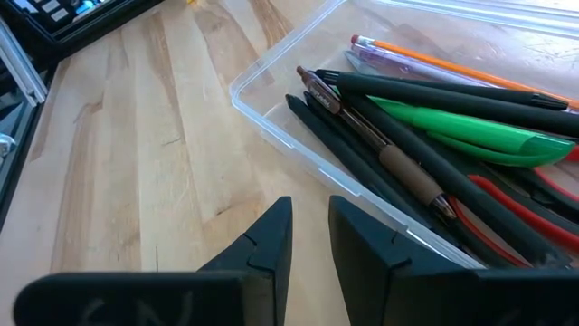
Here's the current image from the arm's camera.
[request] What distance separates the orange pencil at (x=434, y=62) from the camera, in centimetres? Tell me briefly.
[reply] The orange pencil at (x=434, y=62) lies at roughly 18.1 centimetres from the camera.
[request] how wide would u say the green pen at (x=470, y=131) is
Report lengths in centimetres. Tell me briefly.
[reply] Measured across, the green pen at (x=470, y=131) comes to 1.6 centimetres.
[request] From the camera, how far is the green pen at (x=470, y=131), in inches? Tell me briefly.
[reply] The estimated depth of the green pen at (x=470, y=131) from the camera is 5.1 inches.
